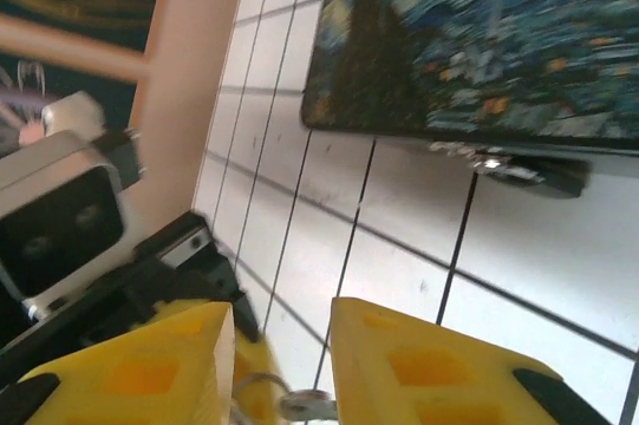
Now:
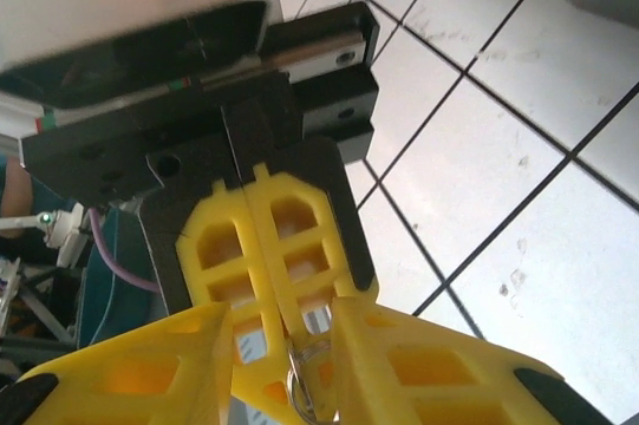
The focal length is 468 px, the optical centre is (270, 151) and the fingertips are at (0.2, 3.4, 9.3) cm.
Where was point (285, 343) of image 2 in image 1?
out of view
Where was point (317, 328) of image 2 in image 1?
out of view
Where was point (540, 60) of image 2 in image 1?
[400, 199]
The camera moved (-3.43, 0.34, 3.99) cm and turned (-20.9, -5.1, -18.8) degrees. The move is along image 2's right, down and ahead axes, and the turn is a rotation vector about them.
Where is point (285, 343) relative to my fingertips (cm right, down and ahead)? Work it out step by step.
Match in image 1: out of view, so can't triangulate
Depth by eye ≈ 11.1 cm
Right of the camera = (x - centre x) * depth / focal length = (285 - 270) * 11.1 / 468 = 0.4 cm
Down from the camera = (y - centre y) * depth / focal length = (343 - 151) * 11.1 / 468 = 4.6 cm
Offset = (right, down, depth) - fingertips = (0.4, 4.6, 11.1) - (0.2, 3.4, 9.3) = (0.2, 1.2, 1.8) cm
Would the fingertips close on that exact spot? no
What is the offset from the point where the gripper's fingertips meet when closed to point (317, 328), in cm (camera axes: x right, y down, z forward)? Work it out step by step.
Match in image 1: out of view, so can't triangulate
Depth by eye ≈ 11.7 cm
Right of the camera = (x - centre x) * depth / focal length = (317 - 270) * 11.7 / 468 = 1.2 cm
Down from the camera = (y - centre y) * depth / focal length = (328 - 151) * 11.7 / 468 = 4.4 cm
Offset = (right, down, depth) - fingertips = (1.2, 4.4, 11.7) - (0.2, 3.4, 9.3) = (1.0, 1.0, 2.4) cm
Would the fingertips close on that exact spot? no
